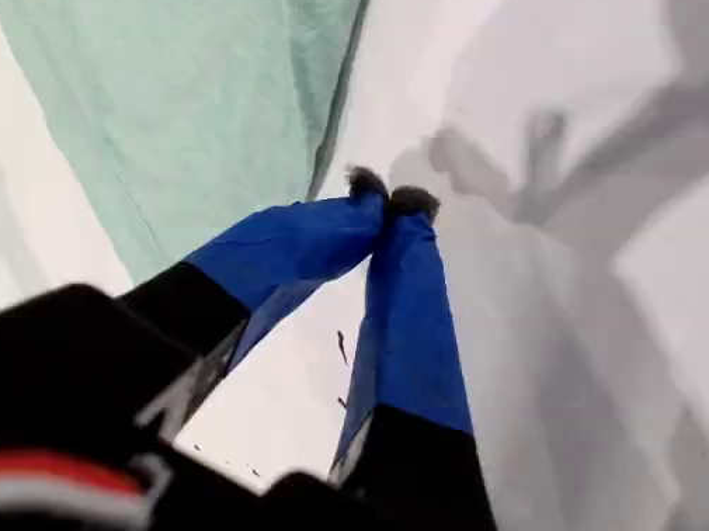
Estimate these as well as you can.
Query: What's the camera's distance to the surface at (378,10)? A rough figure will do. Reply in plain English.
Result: Seen from the camera, the surface at (378,10) lies at a depth of 16 centimetres.
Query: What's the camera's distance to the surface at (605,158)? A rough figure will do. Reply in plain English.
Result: Seen from the camera, the surface at (605,158) lies at a depth of 13 centimetres.
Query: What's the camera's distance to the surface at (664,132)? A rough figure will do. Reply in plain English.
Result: Seen from the camera, the surface at (664,132) lies at a depth of 12 centimetres.
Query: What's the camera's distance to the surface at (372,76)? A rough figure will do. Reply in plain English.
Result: Seen from the camera, the surface at (372,76) lies at a depth of 17 centimetres.
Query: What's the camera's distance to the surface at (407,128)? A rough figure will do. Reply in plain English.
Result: Seen from the camera, the surface at (407,128) lies at a depth of 17 centimetres.
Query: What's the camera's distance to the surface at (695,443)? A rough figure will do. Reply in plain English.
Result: Seen from the camera, the surface at (695,443) lies at a depth of 14 centimetres.
